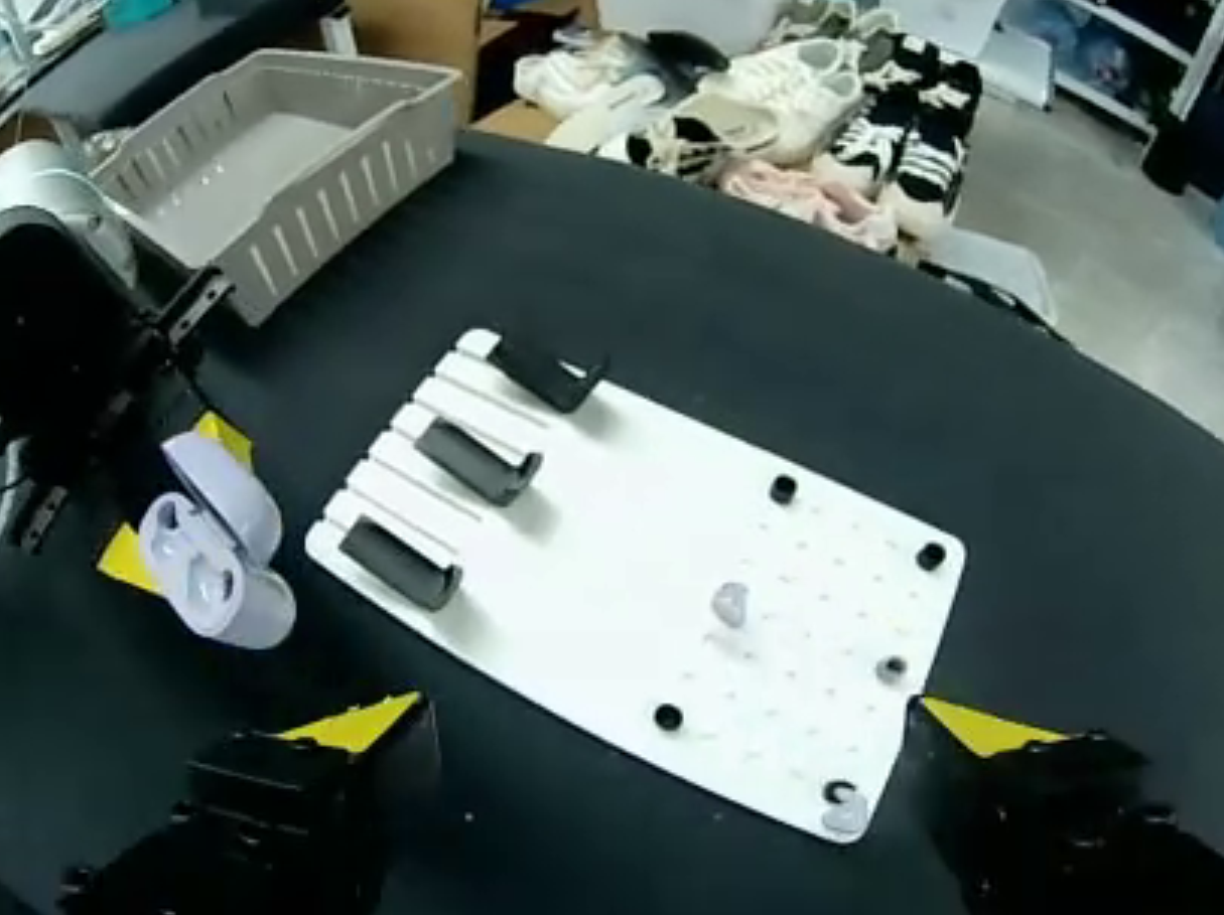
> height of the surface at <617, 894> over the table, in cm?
0.0 cm.
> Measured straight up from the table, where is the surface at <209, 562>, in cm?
15.5 cm.
